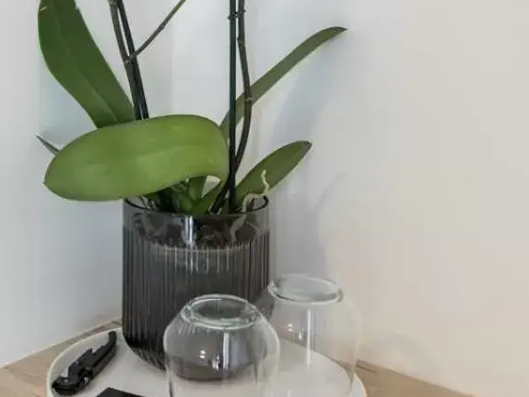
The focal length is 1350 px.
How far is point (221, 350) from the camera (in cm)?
111.0
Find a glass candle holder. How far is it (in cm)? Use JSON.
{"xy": [220, 375], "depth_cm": 112.4}
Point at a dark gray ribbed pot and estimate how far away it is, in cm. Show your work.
Location: (187, 267)
Endpoints: (123, 305), (268, 219)
Size in the image = √((268 - 123)² + (305 - 219)²) = 169 px
Physical size ≈ 15.0 cm
Depth = focal length · physical size / size in the image = 1350 · 15.0 / 169 = 119.8 cm
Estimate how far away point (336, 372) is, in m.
1.23
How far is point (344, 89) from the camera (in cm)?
130.5
